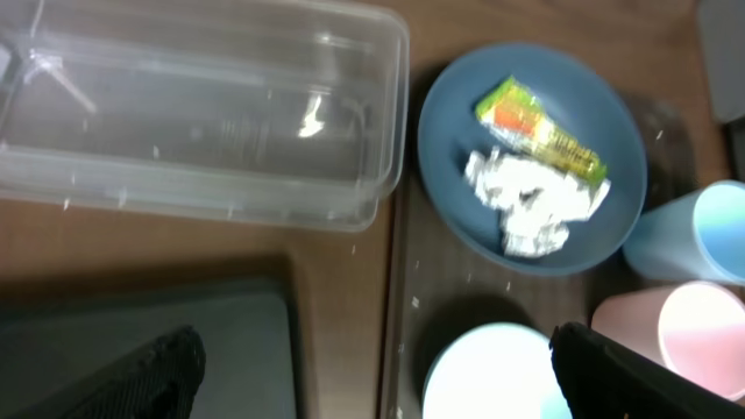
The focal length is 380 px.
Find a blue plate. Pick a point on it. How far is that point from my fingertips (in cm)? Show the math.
Where the fingertips would meet: pixel (371, 344), depth ≈ 9.5 cm
Blue plate: pixel (583, 105), depth ≈ 35.0 cm
Forward = object depth − fingertip depth = 35.0 − 9.5 = 25.5 cm
Right of the fingertips ≈ 19.5 cm
Down from the fingertips ≈ -13.2 cm
Straight-line distance = √(forward² + right² + down²) = √(25.5² + 19.5² + (-13.2)²) = 34.7 cm
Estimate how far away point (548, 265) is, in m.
0.296
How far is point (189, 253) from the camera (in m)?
0.299
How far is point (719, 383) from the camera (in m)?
0.250
